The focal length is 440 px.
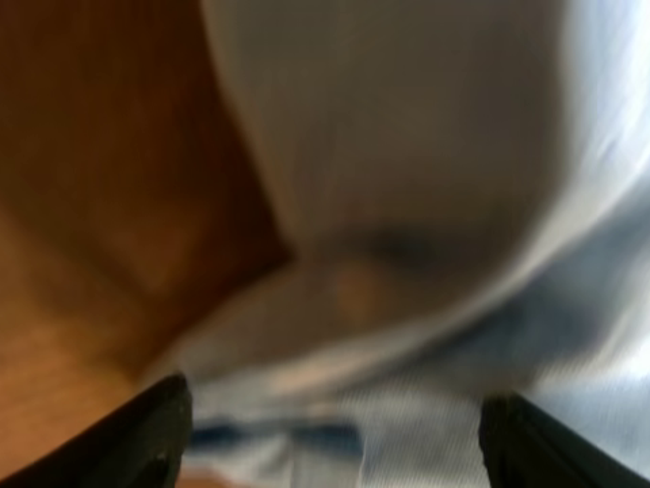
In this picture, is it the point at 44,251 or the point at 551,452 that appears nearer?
the point at 551,452

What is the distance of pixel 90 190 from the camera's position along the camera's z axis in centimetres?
8.2

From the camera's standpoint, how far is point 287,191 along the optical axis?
8.2cm

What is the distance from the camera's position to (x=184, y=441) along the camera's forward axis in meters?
0.095

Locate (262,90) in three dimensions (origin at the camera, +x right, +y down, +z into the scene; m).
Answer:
(-0.010, -0.025, 0.071)

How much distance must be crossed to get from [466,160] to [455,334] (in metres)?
0.043

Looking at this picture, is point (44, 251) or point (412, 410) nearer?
point (44, 251)

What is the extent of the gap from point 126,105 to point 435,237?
60mm

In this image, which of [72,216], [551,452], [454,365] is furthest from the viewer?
[454,365]

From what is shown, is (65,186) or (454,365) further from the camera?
(454,365)

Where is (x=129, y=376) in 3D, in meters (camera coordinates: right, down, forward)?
(-0.050, 0.034, 0.114)

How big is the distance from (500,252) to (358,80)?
0.044 m

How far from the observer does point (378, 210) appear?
0.084 meters

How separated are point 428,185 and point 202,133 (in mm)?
41

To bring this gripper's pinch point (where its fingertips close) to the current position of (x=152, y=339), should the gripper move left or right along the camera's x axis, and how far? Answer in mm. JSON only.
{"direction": "left", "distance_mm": 43}

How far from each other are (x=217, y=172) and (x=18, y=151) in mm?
34

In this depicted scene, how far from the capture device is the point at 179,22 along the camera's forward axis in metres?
0.065

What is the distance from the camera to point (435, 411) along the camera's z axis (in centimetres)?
11.4

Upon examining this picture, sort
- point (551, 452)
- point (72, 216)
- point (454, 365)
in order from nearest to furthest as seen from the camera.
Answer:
point (551, 452), point (72, 216), point (454, 365)

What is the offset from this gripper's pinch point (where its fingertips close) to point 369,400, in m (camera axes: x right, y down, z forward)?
(0.009, 0.006, 0.018)

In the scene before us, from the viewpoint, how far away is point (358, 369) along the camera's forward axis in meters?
0.106

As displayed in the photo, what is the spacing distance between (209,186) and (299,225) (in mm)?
18

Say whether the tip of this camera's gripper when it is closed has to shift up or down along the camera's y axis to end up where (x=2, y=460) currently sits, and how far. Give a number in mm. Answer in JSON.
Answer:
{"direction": "down", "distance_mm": 35}

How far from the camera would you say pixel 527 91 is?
70mm

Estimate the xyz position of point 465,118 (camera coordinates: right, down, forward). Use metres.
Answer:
(0.024, -0.021, 0.073)

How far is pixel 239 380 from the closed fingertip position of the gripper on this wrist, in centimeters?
2.7

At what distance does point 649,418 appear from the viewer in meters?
0.113
